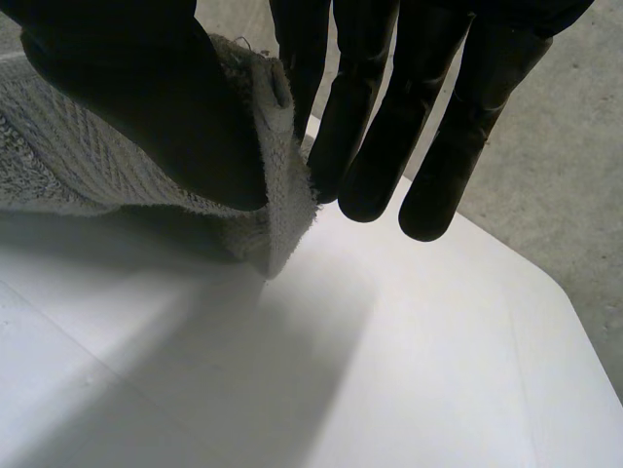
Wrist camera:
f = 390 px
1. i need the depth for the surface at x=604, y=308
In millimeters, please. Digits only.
586
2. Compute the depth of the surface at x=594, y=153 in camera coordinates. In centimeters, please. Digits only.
52.4
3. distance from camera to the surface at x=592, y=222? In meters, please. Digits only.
0.552
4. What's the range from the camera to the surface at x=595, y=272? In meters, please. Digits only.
0.574
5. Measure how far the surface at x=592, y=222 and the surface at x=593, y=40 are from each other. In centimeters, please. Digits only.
24.5
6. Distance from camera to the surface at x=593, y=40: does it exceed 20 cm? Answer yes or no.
yes
